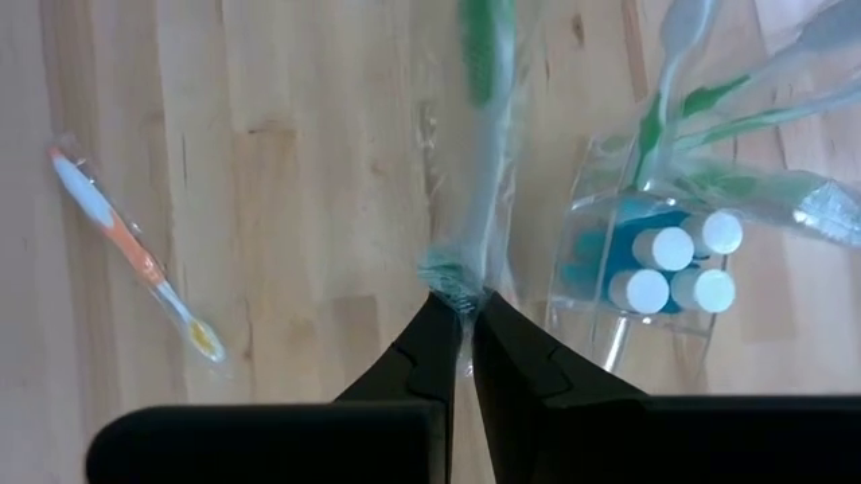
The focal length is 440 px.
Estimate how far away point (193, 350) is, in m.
0.295
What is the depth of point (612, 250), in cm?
24.5
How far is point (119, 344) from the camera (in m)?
0.292
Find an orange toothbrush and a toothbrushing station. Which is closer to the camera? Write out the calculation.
Orange toothbrush: pixel (136, 256), depth ≈ 29.5 cm
Toothbrushing station: pixel (646, 291), depth ≈ 22.0 cm
Compare the depths: 22.0 < 29.5
Answer: toothbrushing station
